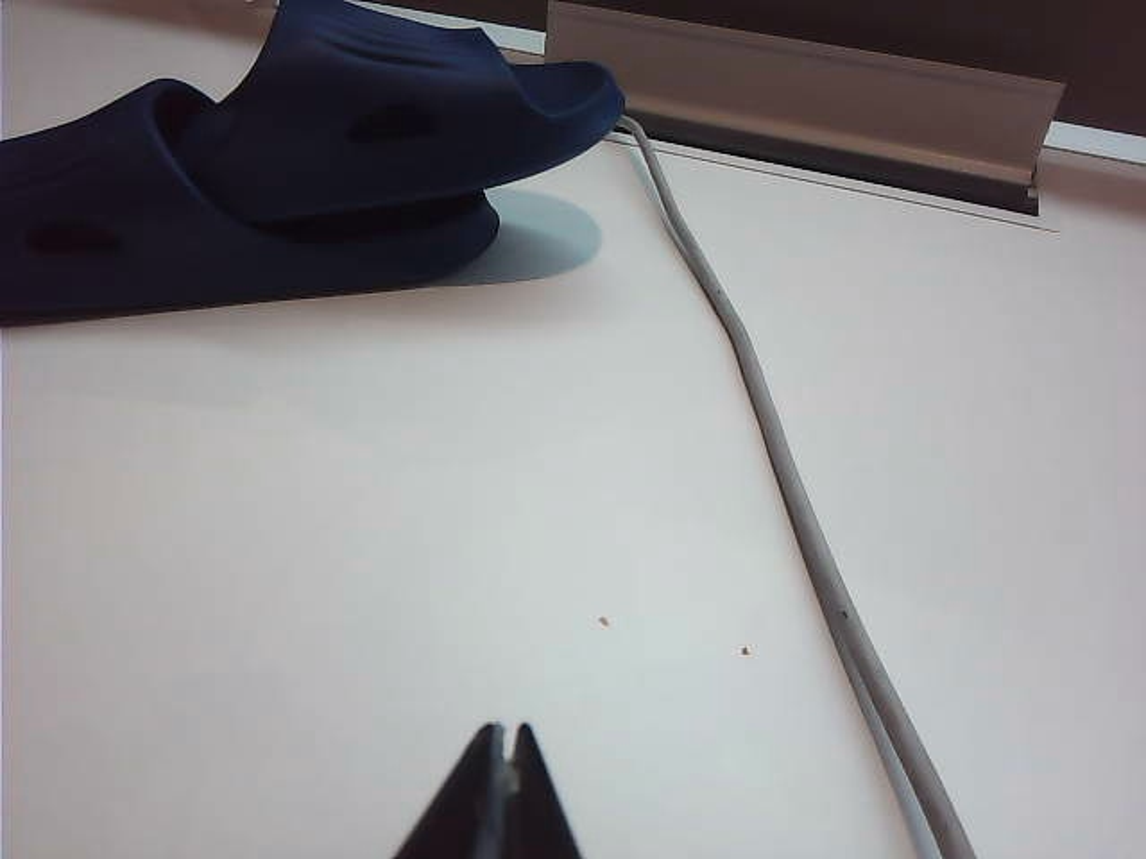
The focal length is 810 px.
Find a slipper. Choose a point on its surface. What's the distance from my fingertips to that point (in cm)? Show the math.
Where the fingertips would meet: pixel (507, 743), depth: about 9.6 cm
Slipper: pixel (364, 108), depth: about 32.6 cm
Ahead = object depth - fingertip depth = 32.6 - 9.6 = 23.0 cm
Right of the fingertips: about -7.8 cm
Down from the fingertips: about -16.4 cm
Total distance = sqrt(ahead^2 + right^2 + down^2) = sqrt(23.0^2 + (-7.8)^2 + (-16.4)^2) = 29.3 cm
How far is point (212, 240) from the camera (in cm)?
34.5
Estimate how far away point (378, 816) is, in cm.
19.4
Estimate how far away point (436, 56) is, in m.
0.327
